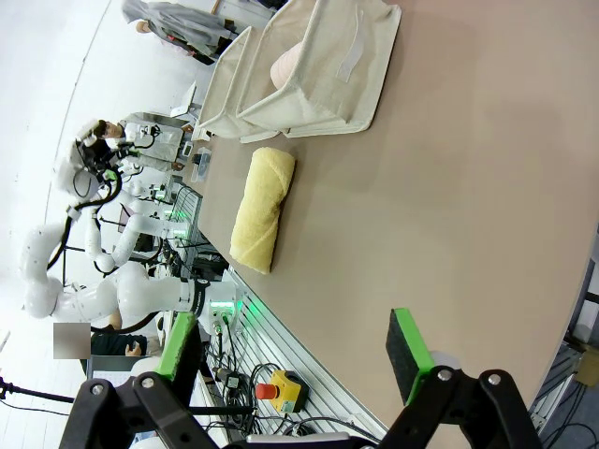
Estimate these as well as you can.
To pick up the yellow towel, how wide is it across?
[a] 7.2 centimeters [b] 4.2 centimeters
[a]
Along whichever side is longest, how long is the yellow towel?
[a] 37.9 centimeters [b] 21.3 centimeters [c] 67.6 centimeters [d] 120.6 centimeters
[b]
